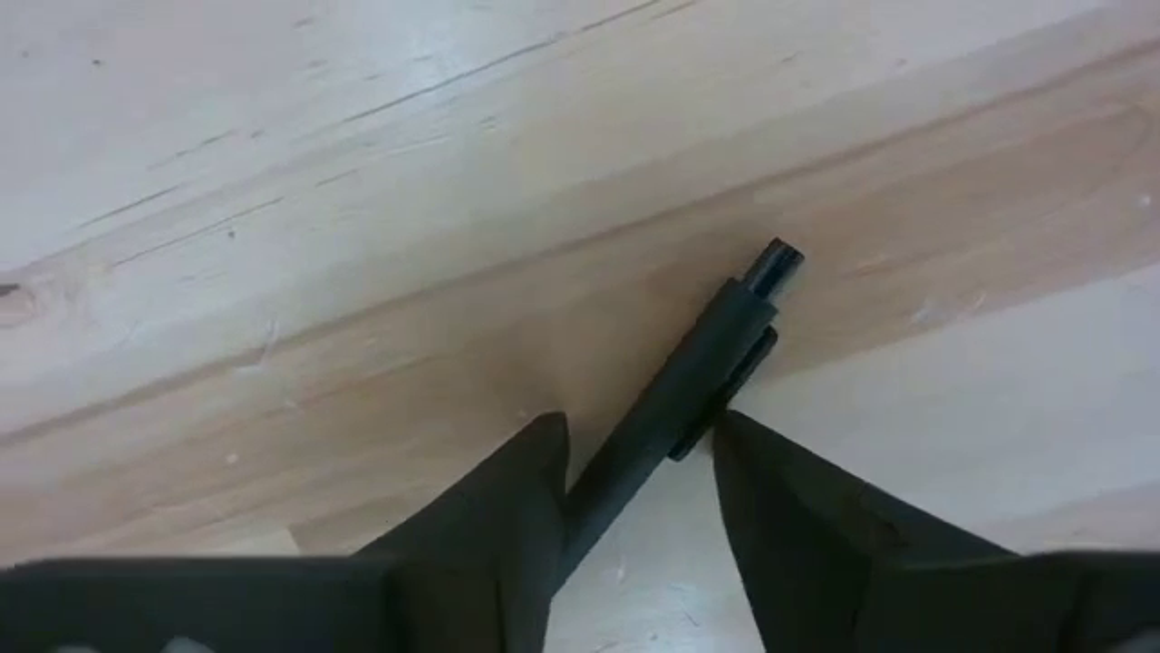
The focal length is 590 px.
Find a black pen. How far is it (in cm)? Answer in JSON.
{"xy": [698, 370], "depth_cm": 9.9}
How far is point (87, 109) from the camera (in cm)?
9.1
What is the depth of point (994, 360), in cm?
10.3
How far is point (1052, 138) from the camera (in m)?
0.092
